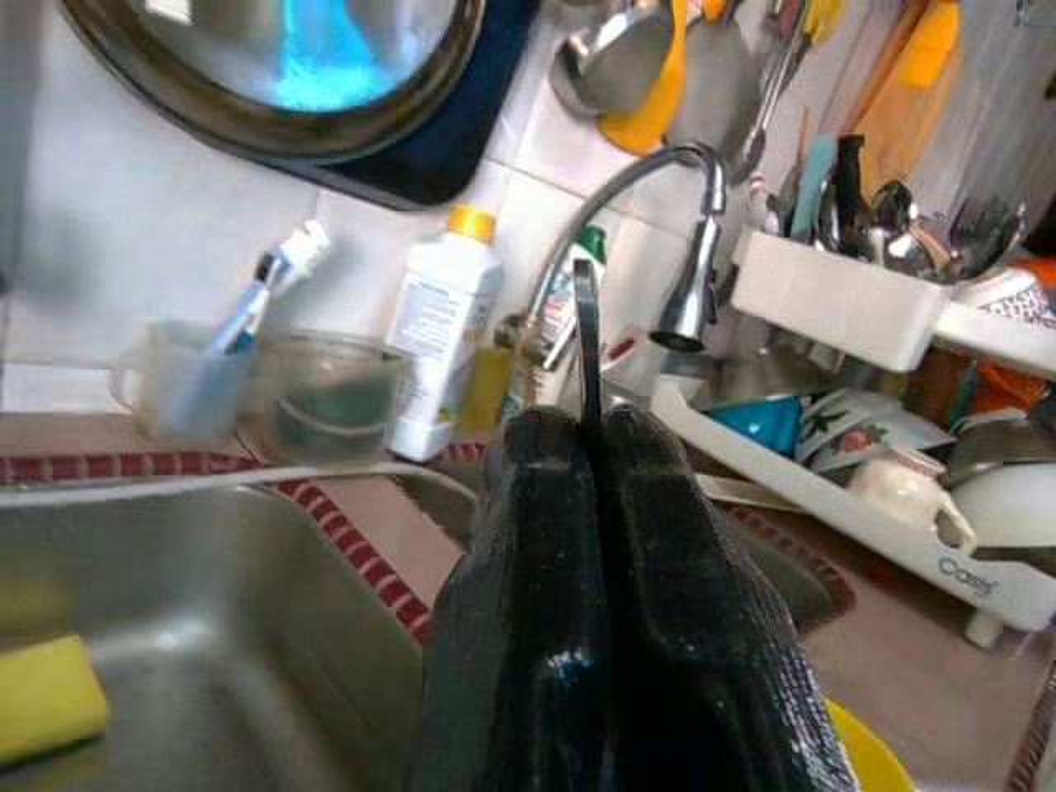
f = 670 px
If the yellow bowl @ 878,768 were picked up and set down at the cup, which way would it have moved across the image: left or right?

left

depth check: moving the yellow bowl @ 878,768 to the cup, does it go closer to the camera or farther from it?

farther

In the image, to move the yellow bowl @ 878,768 to the cup, is the direction down or up?

up

Check this for me: is the cup narrower than 5 inches?

Yes

